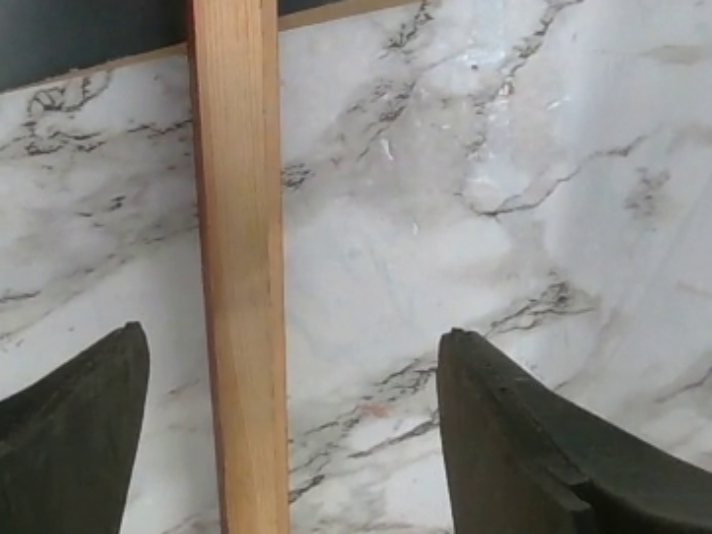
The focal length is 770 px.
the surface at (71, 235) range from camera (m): 0.19
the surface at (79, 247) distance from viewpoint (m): 0.19
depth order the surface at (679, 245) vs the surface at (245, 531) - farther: surface at (679, 245)
